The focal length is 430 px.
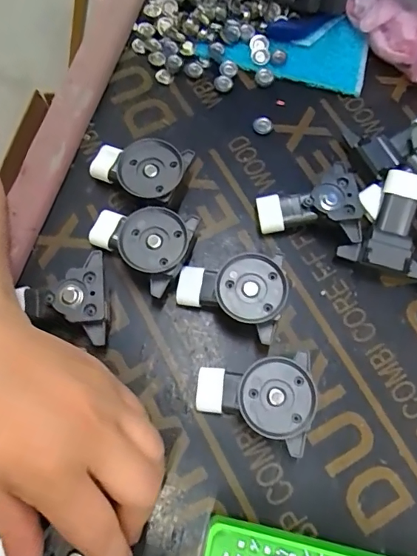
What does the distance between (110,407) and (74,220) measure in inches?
5.94

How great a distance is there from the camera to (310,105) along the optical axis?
33.5 centimetres

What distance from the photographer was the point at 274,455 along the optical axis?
0.834 feet

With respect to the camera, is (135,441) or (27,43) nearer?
(135,441)

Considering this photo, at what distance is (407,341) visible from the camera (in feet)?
0.92

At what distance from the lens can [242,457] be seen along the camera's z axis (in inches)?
9.99

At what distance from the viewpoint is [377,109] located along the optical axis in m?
0.34

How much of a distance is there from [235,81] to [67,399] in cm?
26.6

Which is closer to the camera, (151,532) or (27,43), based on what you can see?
(151,532)

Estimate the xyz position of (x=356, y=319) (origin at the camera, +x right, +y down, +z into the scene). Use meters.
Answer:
(0.097, 0.027, 0.282)

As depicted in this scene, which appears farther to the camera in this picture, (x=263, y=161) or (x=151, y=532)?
(x=263, y=161)

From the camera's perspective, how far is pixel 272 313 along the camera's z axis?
252 millimetres

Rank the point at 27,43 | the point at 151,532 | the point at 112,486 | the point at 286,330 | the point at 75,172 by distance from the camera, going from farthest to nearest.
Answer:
the point at 27,43
the point at 75,172
the point at 286,330
the point at 151,532
the point at 112,486

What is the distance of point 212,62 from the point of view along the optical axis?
337 mm

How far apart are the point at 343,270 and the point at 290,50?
18.0 cm

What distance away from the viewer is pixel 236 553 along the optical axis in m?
0.23

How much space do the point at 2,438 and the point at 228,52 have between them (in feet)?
1.01

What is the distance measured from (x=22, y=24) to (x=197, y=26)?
1.53 metres

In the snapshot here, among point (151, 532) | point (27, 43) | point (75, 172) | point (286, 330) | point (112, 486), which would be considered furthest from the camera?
point (27, 43)

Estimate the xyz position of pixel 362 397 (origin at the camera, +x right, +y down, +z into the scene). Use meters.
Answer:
(0.096, 0.074, 0.267)

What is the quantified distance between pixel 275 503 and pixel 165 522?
0.06m

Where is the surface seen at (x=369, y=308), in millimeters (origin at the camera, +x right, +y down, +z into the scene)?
(107, 20, 285)

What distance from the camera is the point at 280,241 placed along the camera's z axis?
296mm
